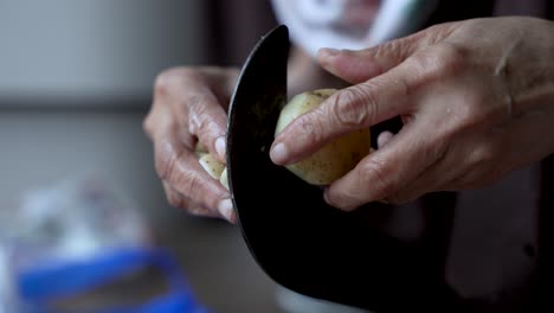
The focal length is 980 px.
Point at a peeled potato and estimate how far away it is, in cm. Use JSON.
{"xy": [328, 153], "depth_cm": 52.1}
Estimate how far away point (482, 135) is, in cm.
49.9
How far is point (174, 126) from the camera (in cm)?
62.6
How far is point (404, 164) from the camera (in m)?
0.50
